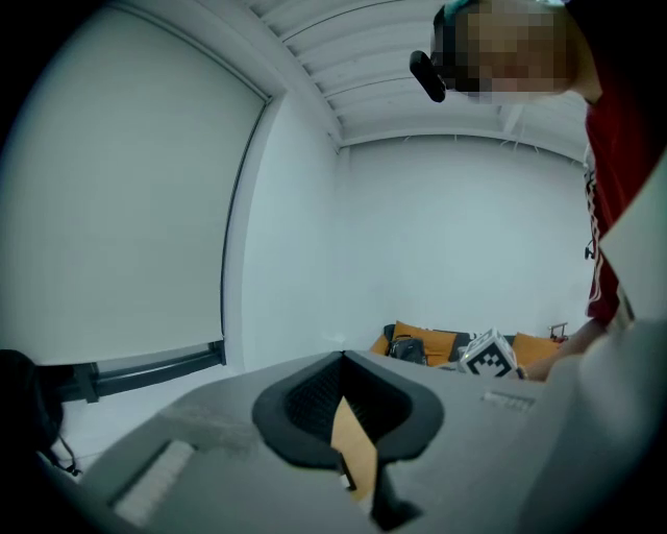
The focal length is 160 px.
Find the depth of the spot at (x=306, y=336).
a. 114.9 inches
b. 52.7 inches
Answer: b
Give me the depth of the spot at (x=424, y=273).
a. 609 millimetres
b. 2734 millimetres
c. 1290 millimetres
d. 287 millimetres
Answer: c
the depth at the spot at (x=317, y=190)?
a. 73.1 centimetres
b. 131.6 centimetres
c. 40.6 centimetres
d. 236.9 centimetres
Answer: b
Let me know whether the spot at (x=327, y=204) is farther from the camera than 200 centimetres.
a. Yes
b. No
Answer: b
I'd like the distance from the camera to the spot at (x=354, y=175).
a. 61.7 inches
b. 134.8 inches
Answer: a
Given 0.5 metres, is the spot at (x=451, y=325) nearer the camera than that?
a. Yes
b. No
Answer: b
